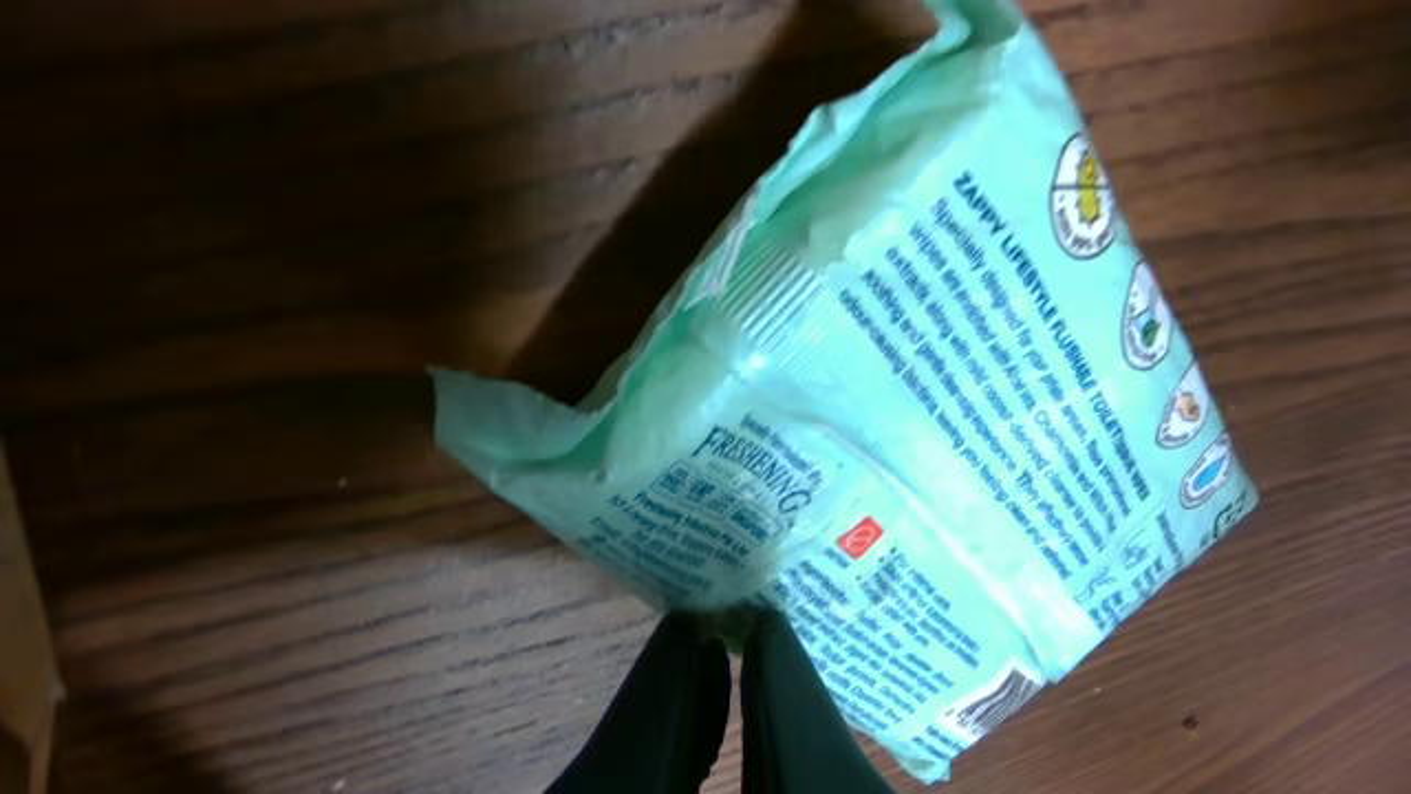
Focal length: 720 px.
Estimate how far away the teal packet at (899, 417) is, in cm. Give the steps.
Physical span ≈ 7.0 cm
Opposite edges: (654, 601), (1131, 245)
Apparent span = √((1131 − 654)² + (601 − 245)²) = 595 px
Depth = focal length × physical span / apparent span = 720 × 7.0 / 595 = 8.5 cm
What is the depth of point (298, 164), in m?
0.074
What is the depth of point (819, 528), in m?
0.084
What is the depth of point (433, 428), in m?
0.090
